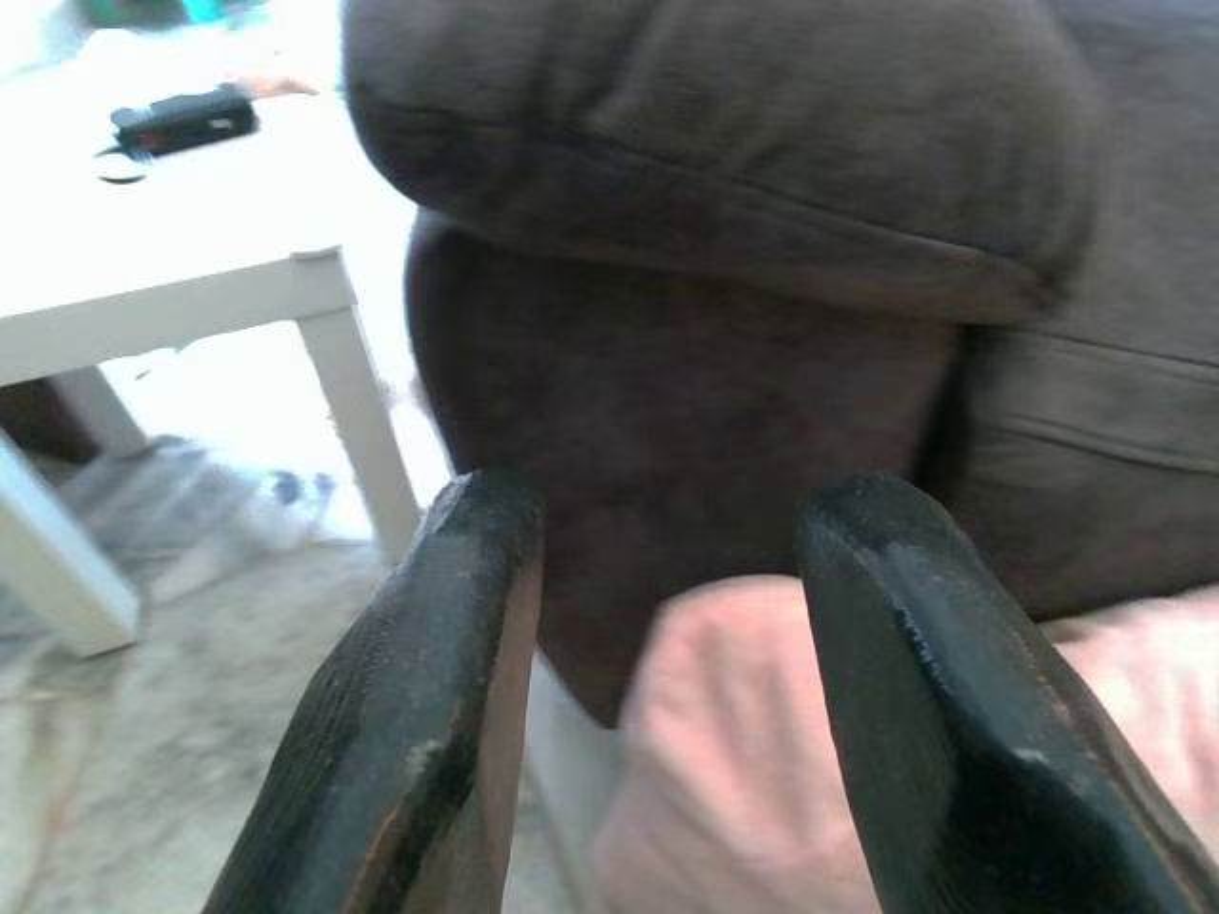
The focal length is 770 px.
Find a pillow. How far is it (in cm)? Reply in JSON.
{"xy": [852, 153], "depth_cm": 20.4}
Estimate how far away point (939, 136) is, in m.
0.208
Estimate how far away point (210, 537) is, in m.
0.801
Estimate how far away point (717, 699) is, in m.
0.307
